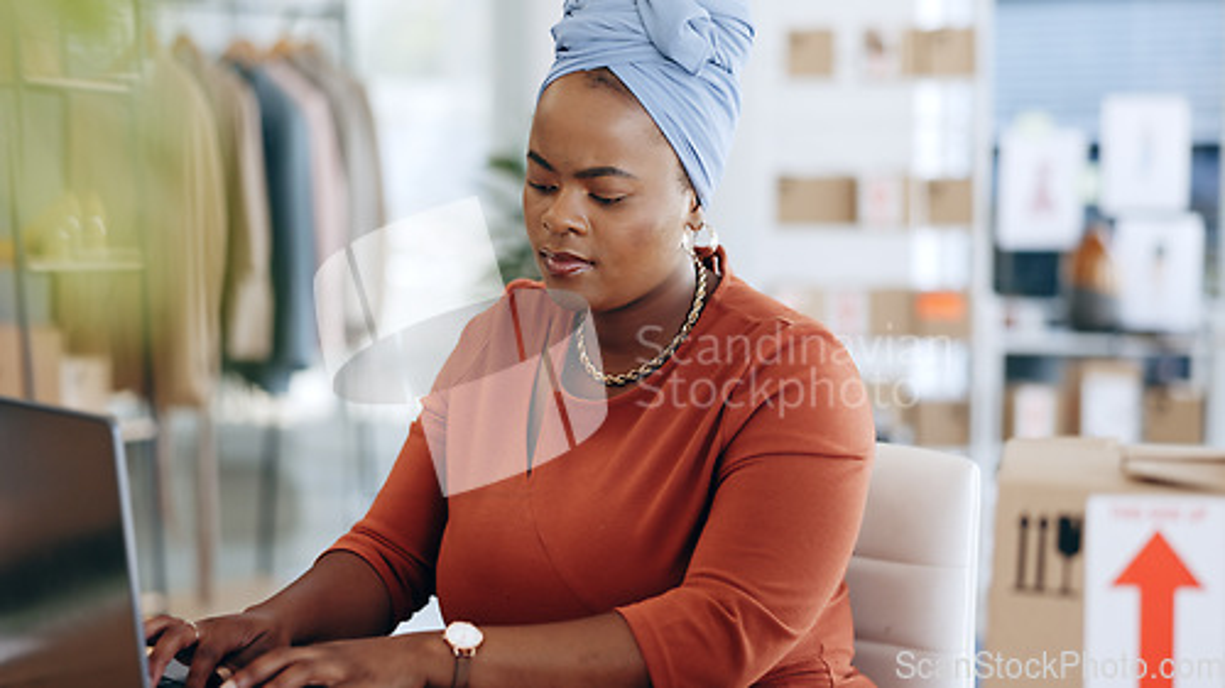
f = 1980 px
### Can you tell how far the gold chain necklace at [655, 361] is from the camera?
90.8 inches.

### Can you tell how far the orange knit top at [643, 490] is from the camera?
88.2 inches.

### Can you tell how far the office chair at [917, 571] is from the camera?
90.5 inches.

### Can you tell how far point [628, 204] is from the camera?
87.4 inches.

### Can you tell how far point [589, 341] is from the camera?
93.5 inches.

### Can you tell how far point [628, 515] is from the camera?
88.1 inches.

